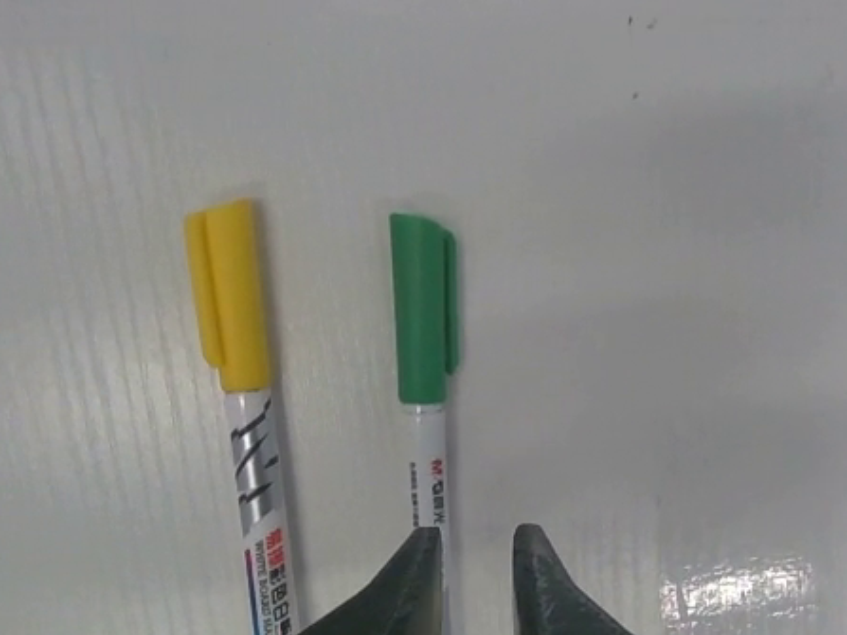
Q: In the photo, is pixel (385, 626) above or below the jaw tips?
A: below
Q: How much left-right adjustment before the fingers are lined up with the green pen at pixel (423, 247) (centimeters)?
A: left by 1.2 cm
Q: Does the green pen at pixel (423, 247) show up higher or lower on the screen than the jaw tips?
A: higher
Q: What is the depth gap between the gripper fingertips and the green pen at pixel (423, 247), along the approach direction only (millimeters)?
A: ~53 mm
